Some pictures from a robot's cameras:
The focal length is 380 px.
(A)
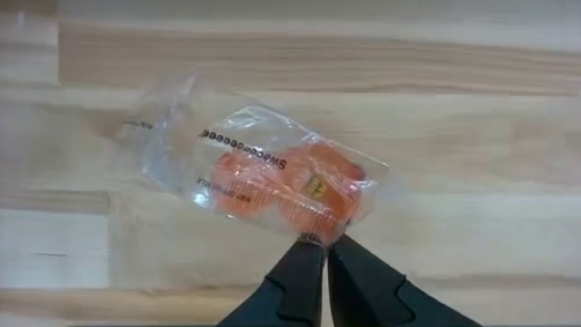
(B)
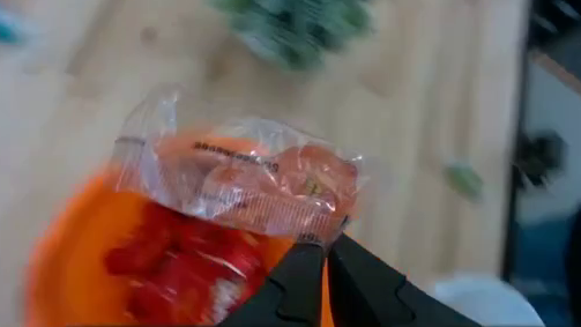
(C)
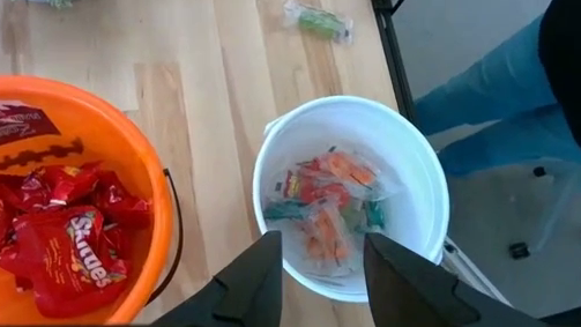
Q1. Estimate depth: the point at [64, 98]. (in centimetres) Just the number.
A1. 22.0

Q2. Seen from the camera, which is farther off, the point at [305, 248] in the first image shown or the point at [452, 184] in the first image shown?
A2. point at [452, 184] in the first image shown

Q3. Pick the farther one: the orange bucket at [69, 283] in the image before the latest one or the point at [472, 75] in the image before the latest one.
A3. point at [472, 75] in the image before the latest one

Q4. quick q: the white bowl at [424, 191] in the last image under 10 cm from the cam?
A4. nope

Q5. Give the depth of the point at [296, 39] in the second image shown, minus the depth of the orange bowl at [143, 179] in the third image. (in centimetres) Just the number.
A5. 6.6

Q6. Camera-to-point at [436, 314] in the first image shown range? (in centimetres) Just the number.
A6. 6.0

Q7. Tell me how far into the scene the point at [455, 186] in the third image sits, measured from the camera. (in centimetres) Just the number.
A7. 135.3

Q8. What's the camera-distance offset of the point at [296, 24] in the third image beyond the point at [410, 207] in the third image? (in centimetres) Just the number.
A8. 11.8

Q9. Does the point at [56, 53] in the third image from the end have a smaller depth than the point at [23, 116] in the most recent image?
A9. yep

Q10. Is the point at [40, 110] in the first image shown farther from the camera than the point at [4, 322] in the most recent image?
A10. nope

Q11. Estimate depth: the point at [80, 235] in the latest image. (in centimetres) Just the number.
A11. 25.4

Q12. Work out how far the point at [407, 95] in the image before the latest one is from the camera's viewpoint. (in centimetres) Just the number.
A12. 44.5

